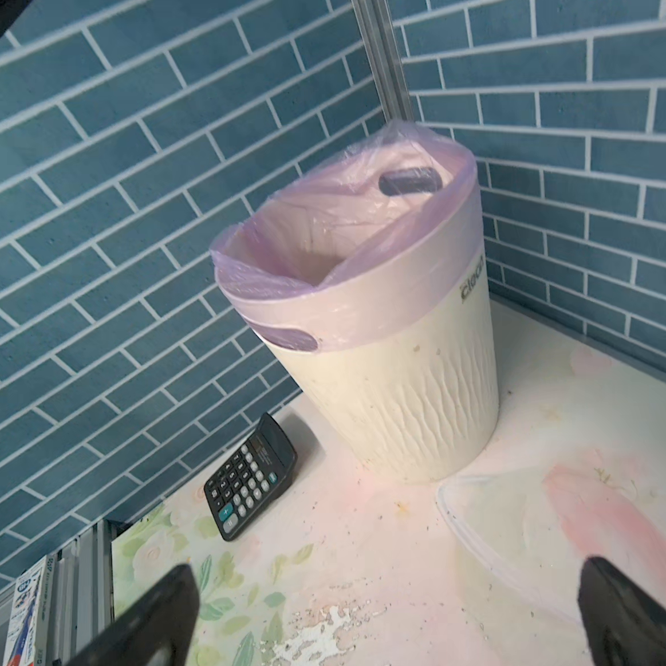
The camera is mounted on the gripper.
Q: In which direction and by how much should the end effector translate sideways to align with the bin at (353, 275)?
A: Left 18 millimeters.
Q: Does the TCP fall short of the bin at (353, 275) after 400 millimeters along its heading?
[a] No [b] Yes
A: a
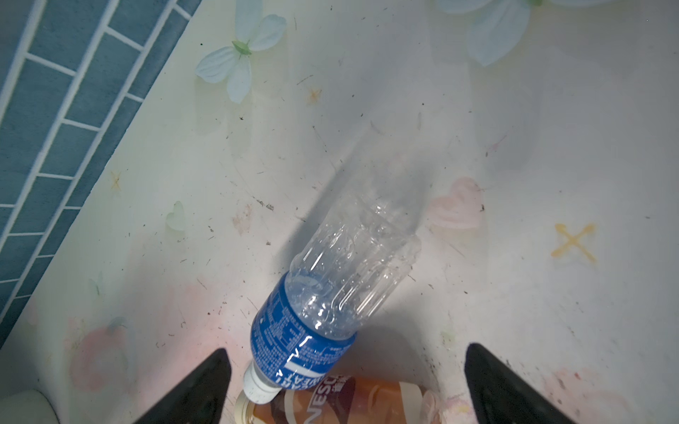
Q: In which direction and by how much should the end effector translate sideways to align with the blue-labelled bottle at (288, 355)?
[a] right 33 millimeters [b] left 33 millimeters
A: b
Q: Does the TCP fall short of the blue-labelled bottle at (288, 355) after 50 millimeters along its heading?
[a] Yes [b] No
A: b
